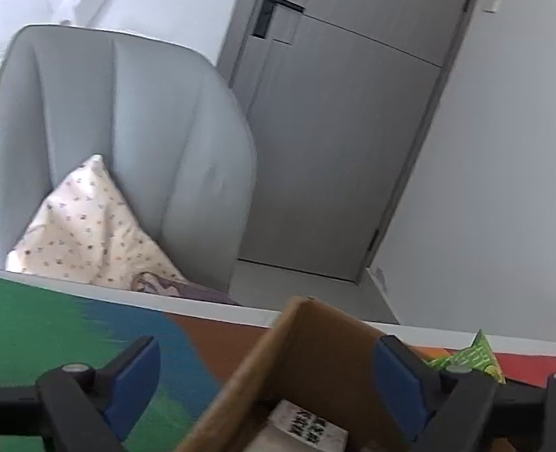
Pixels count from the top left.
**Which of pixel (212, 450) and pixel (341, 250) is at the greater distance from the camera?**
pixel (341, 250)

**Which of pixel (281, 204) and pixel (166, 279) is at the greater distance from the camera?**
pixel (281, 204)

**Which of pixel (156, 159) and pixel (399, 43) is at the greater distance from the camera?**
pixel (399, 43)

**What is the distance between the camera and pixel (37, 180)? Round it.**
about 63 cm

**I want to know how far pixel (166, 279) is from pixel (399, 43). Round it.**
about 142 cm

